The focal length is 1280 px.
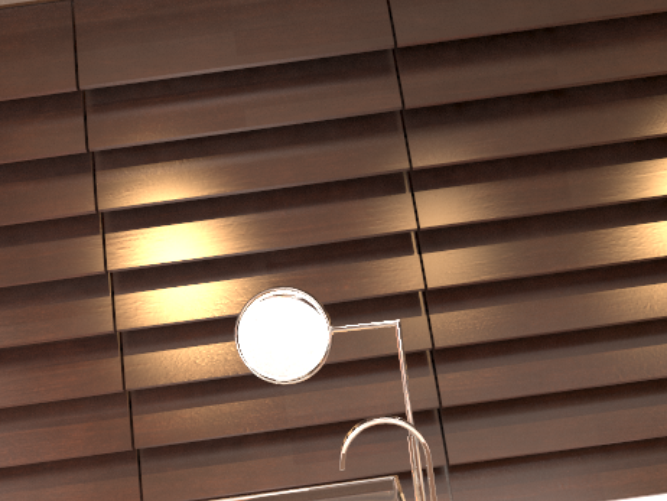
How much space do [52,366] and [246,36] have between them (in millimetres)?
1202

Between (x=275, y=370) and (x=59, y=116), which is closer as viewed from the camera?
(x=275, y=370)

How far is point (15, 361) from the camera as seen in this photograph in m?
4.05

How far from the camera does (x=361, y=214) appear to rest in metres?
4.02

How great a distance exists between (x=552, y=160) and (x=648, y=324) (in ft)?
2.02

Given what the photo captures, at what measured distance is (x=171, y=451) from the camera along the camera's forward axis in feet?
13.5

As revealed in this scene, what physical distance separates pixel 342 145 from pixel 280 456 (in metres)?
1.01

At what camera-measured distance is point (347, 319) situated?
4.08m

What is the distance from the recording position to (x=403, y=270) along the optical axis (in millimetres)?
4036

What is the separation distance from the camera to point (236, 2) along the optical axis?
4.03m

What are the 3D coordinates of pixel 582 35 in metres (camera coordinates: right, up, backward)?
(0.78, 0.67, -4.05)

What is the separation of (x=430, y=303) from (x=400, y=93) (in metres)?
0.68

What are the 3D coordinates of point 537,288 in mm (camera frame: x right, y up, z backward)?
(652, -121, -4099)

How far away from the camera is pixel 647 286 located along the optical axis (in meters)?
4.09

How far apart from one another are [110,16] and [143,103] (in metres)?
0.29

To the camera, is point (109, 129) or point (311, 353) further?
point (109, 129)

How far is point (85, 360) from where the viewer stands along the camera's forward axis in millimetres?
4050

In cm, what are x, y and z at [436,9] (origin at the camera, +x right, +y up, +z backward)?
(32, 74, -399)

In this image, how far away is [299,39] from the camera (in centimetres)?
397

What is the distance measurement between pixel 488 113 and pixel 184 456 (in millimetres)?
1463
